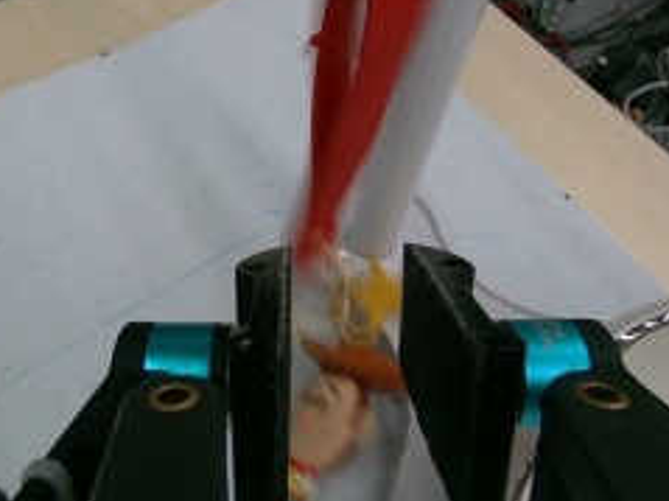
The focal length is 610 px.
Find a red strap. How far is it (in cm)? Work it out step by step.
Location: (354, 90)
Edges: (313, 85), (385, 109)
Apparent size = √((385 - 313)² + (109 - 85)²) = 76 px
Actual size ≈ 1.9 cm
Distance = focal length × actual size / apparent size = 610 × 1.9 / 76 = 15.2 cm
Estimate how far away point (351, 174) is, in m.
0.167
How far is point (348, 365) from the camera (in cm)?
20.6
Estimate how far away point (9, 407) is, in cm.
22.5
